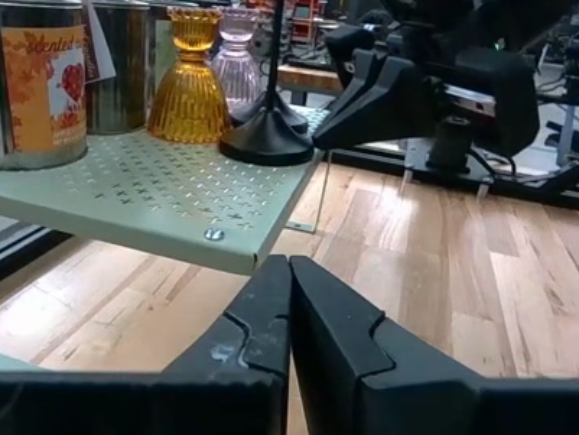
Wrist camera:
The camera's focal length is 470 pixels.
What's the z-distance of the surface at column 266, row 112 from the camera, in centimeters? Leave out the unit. 32.1
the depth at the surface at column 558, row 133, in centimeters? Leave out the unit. 195.1
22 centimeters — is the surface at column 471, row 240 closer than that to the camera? No
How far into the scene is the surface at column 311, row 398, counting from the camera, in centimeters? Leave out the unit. 8.5
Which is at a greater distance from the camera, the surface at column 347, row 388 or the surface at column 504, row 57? surface at column 504, row 57
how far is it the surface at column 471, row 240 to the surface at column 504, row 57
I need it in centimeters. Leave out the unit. 32.1
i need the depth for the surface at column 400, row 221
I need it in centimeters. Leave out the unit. 57.8
